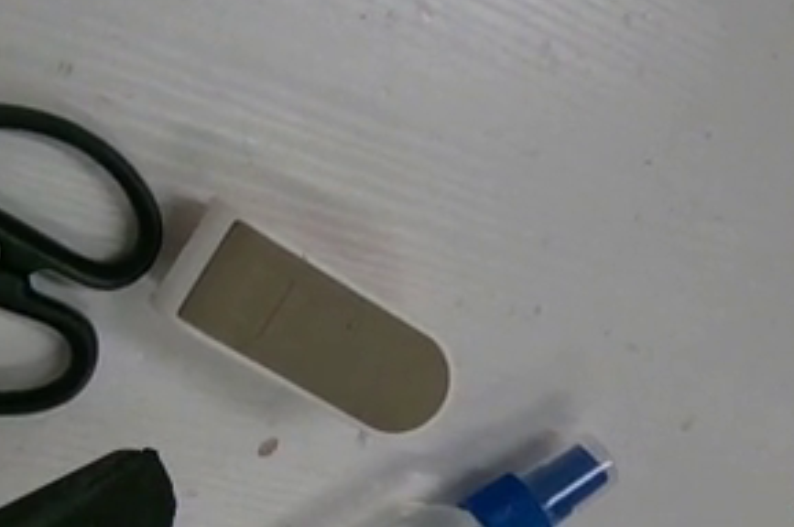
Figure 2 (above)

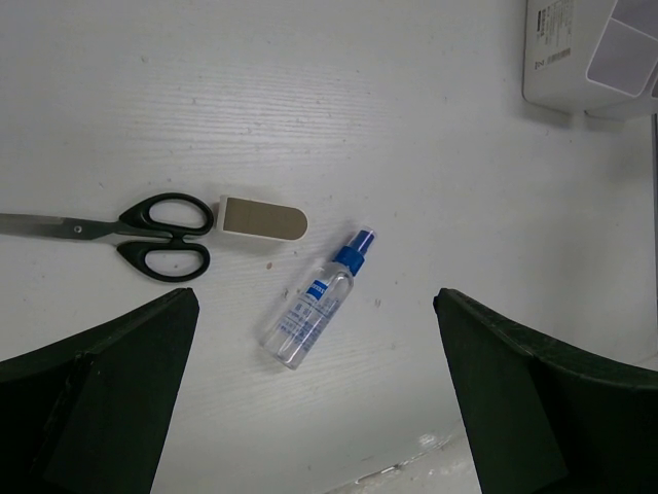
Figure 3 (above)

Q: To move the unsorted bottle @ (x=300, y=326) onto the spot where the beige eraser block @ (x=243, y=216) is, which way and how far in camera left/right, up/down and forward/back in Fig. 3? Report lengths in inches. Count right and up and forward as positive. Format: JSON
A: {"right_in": -1.5, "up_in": 3.2, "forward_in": -1.1}
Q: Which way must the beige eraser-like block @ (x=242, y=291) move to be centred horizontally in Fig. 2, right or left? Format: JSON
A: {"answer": "right"}
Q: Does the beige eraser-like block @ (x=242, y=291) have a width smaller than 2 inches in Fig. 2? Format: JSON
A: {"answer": true}
